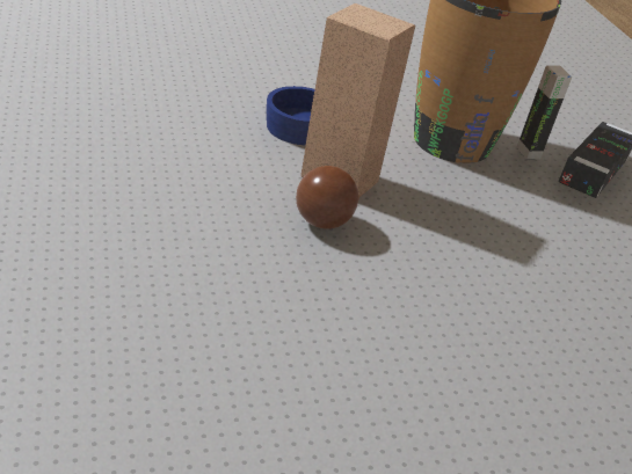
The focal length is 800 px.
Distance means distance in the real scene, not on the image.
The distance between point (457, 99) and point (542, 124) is 8.6 centimetres.
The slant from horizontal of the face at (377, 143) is 90 deg.
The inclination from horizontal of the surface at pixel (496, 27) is 89 deg.
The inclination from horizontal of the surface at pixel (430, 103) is 82 deg.
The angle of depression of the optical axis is 36 deg.
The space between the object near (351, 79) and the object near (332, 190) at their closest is 1.7 centimetres.
